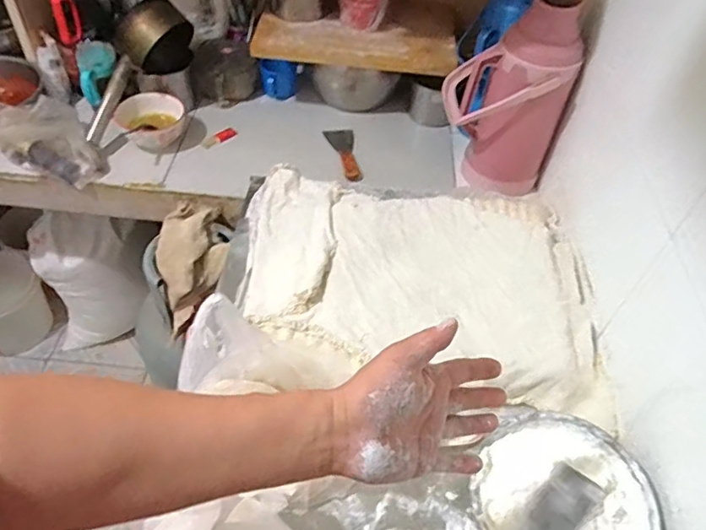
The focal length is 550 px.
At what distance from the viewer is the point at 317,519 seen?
2.203 ft

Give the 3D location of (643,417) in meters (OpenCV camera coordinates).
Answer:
(0.374, 0.197, 0.705)

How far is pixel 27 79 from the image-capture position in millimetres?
1212

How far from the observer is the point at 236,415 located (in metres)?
0.358

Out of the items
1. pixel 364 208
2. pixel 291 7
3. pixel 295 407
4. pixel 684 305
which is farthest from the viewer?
pixel 291 7

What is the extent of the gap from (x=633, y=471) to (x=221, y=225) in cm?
84.5

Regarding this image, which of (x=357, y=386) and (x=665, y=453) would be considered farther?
(x=665, y=453)

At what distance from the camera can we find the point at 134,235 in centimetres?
144.1

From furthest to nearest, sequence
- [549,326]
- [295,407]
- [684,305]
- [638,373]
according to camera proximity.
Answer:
[549,326], [638,373], [684,305], [295,407]

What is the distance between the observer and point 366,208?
95.1 centimetres

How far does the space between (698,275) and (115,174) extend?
1060 millimetres

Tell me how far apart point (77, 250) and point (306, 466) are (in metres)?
1.338

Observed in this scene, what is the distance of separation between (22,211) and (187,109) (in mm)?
788

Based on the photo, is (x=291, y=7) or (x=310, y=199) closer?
(x=310, y=199)

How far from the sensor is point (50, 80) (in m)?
1.217

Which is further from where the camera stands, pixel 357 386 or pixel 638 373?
pixel 638 373

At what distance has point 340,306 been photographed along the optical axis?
2.760ft

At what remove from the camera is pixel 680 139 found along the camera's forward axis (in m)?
0.712

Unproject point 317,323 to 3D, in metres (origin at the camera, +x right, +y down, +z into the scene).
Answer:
(-0.054, 0.089, 0.825)

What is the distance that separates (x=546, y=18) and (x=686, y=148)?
383 mm

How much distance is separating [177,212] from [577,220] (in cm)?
76.7

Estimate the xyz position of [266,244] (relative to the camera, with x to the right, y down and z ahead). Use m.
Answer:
(-0.150, -0.036, 0.950)

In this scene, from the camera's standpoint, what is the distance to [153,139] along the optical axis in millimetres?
1122
